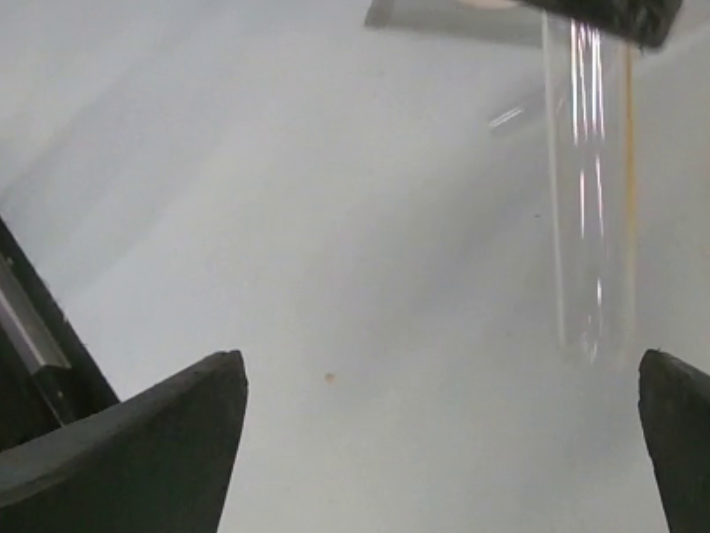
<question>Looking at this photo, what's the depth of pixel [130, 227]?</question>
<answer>Its depth is about 397mm.</answer>
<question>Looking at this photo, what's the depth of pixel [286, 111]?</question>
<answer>Its depth is about 382mm.</answer>
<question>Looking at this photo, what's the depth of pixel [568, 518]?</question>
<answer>Its depth is about 275mm.</answer>
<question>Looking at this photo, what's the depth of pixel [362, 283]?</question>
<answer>Its depth is about 338mm.</answer>
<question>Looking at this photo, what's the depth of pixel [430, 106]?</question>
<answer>Its depth is about 351mm.</answer>
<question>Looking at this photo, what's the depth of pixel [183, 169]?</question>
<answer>Its depth is about 396mm.</answer>
